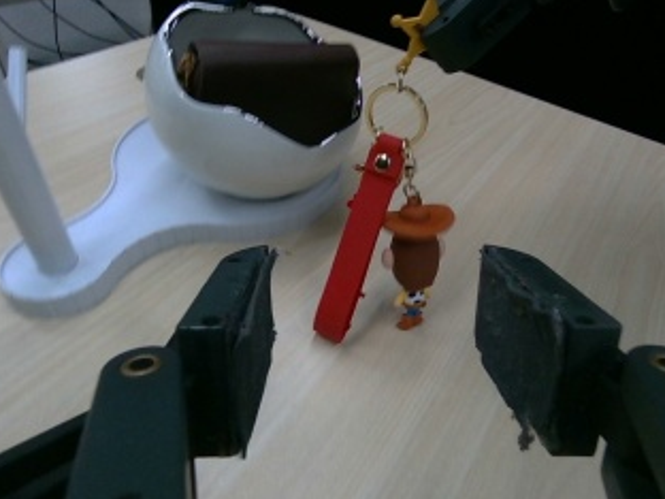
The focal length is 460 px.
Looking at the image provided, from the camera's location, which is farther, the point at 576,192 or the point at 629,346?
the point at 576,192

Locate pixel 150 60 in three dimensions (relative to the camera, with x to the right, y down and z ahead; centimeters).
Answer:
(-10.4, -10.8, 26.4)

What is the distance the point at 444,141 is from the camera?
1.374 ft

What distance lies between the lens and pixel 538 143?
435 millimetres

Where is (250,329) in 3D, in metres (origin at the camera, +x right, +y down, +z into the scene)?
(-0.014, 0.014, 0.080)

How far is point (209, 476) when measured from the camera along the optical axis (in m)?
0.20

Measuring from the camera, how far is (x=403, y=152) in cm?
21.3

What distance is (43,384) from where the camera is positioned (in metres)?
0.22

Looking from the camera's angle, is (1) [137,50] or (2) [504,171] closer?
(2) [504,171]

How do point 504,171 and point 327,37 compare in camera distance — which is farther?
point 327,37

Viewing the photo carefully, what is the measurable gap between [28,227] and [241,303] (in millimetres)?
198

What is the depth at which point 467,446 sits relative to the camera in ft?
0.71

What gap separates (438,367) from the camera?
0.805 ft

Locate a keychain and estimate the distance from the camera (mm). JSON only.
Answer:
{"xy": [416, 261], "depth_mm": 228}

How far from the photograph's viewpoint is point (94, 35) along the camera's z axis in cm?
186.6

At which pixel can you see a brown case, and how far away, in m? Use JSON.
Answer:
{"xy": [269, 82], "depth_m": 0.255}

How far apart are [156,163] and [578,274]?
302 mm

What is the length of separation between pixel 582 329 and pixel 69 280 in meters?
0.25

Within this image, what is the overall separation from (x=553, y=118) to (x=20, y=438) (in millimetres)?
510
